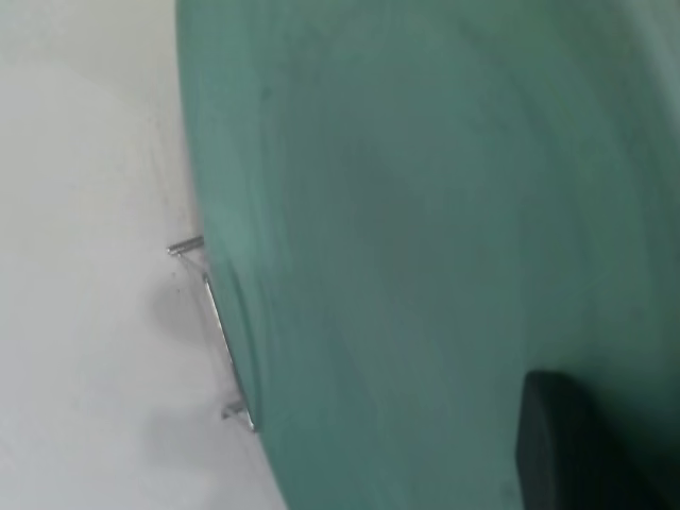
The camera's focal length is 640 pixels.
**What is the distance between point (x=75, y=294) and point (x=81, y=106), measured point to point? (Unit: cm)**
~9.1 centimetres

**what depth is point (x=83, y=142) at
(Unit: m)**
That's 0.314 metres.

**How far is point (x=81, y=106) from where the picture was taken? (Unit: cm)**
Roughly 31.5 centimetres from the viewpoint.

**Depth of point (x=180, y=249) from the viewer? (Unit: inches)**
Approximately 12.8 inches.

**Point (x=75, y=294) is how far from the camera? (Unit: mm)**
I'd say 311 millimetres.

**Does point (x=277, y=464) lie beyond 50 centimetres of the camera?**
Nope

